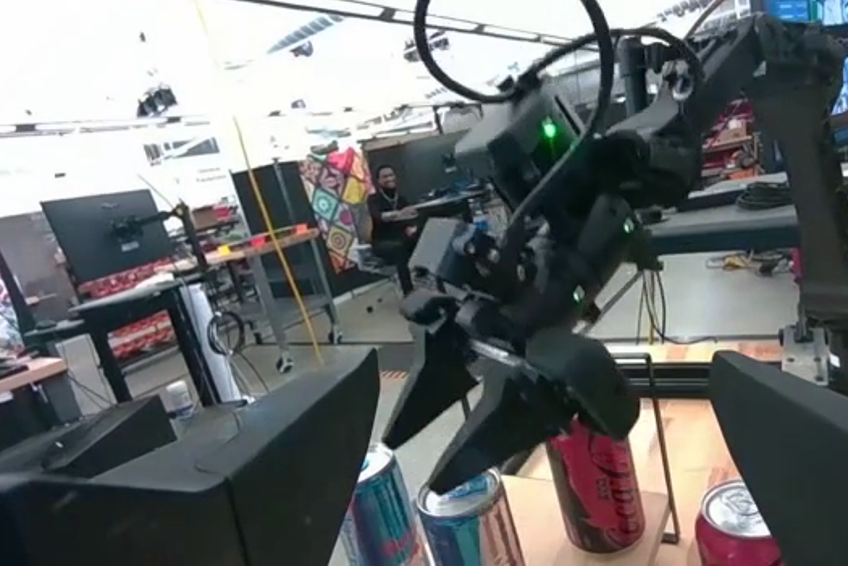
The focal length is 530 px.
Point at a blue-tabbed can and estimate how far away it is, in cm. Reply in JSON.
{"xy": [467, 515], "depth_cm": 28.9}
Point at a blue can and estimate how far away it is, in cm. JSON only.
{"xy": [382, 539], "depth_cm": 35.2}
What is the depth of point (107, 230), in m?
2.726
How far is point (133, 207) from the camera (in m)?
2.868
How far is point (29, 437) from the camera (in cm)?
223.9
